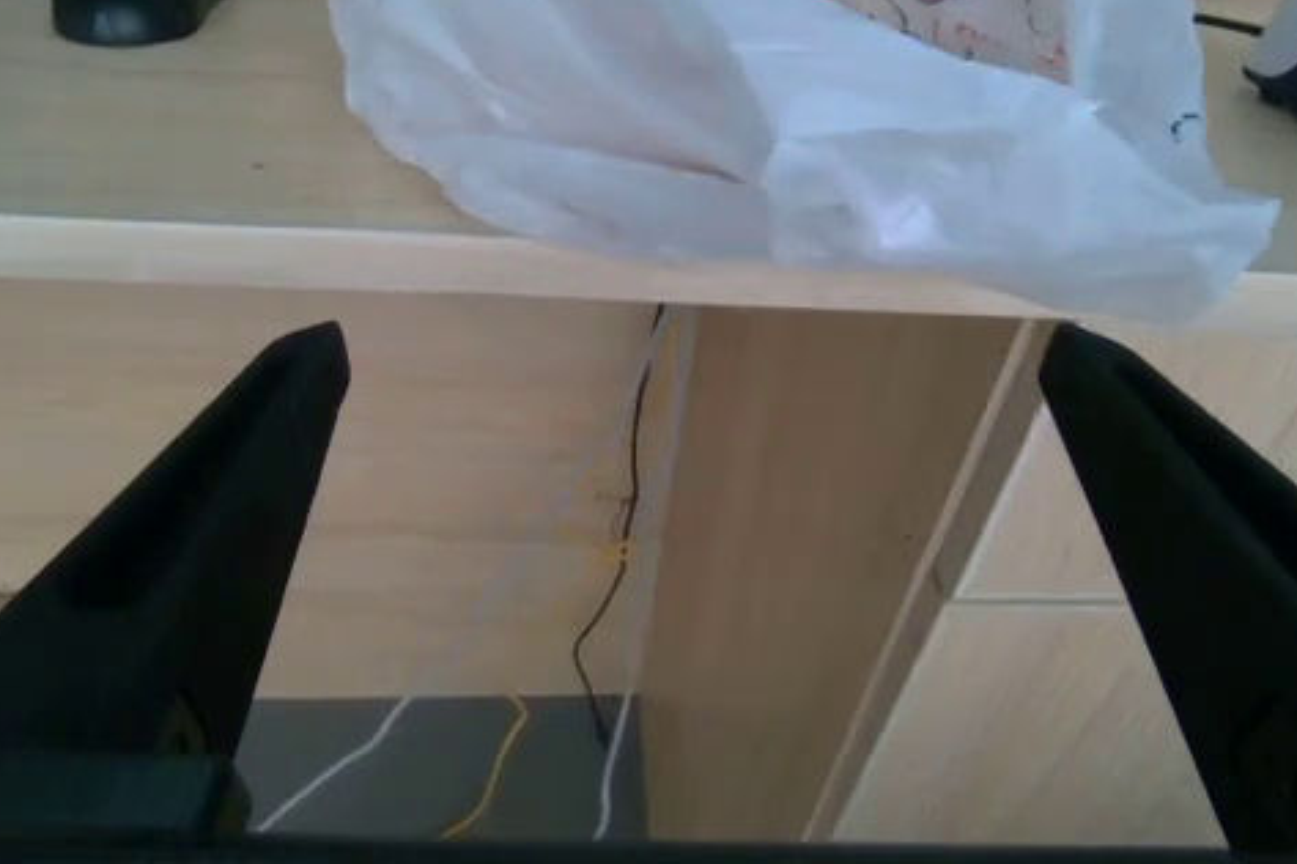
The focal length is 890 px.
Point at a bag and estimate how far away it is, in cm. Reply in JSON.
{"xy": [859, 152], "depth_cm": 15.2}
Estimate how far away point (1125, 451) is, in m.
0.11
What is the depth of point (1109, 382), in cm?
11.3
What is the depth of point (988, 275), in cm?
18.9
